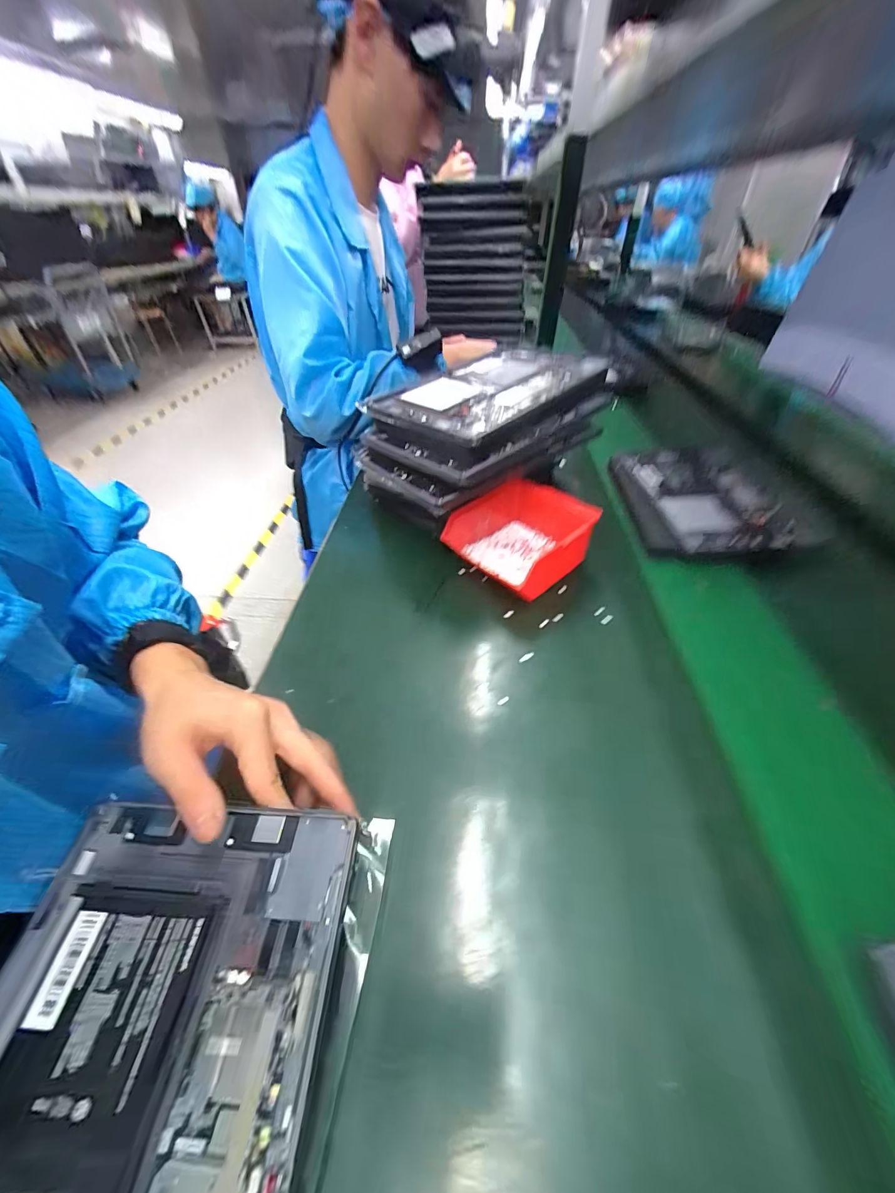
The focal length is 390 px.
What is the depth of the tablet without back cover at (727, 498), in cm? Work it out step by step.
Edges: (609, 462), (822, 543)
True size ≈ 31.9 cm
Size in pixels = √((822 − 609)² + (543 − 462)²) = 228 px
Depth = focal length × true size / size in pixels = 390 × 31.9 / 228 = 54.6 cm
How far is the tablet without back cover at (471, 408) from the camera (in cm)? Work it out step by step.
Edges: (404, 436), (607, 360)
True size ≈ 25.6 cm
Size in pixels = √((607 − 404)² + (436 − 360)²) = 217 px
Depth = focal length × true size / size in pixels = 390 × 25.6 / 217 = 46.0 cm
